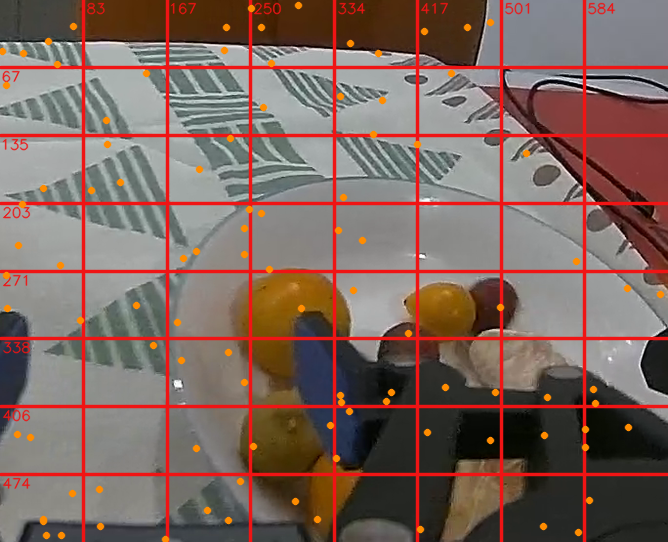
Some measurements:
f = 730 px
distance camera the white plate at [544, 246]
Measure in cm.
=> 32.1
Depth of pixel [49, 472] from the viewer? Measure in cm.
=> 20.9
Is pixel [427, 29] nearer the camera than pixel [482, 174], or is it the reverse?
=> pixel [482, 174]
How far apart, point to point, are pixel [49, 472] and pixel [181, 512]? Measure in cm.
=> 4.3
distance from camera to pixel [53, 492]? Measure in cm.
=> 20.5
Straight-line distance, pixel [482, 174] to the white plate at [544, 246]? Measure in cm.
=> 11.2
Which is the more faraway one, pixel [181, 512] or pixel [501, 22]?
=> pixel [501, 22]
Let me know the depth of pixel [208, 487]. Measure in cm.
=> 22.3
